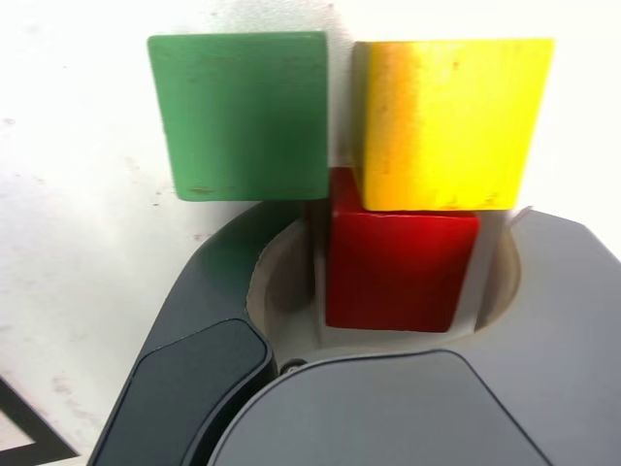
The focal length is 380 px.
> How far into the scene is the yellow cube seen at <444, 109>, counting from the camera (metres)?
I'd say 0.090m.
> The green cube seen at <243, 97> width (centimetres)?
Probably around 3.8cm.
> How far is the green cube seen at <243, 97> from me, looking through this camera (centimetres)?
I'd estimate 8.7cm.
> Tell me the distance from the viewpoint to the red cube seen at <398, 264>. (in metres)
Maybe 0.110m.
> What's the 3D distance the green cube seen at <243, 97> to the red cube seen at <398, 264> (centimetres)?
Best guess: 6.2cm.
